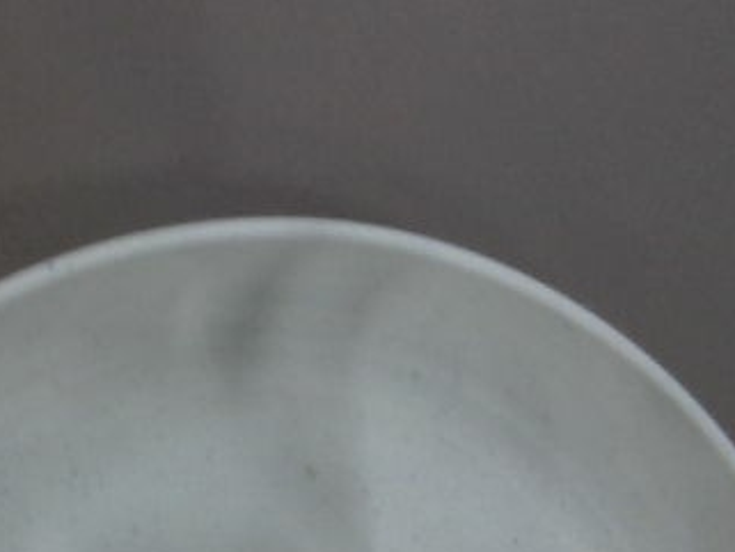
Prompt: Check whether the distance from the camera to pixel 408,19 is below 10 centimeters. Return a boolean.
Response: False

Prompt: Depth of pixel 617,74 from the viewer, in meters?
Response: 0.242 meters

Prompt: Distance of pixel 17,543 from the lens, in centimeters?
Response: 19.3 centimeters

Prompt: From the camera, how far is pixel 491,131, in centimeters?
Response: 23.5 centimeters

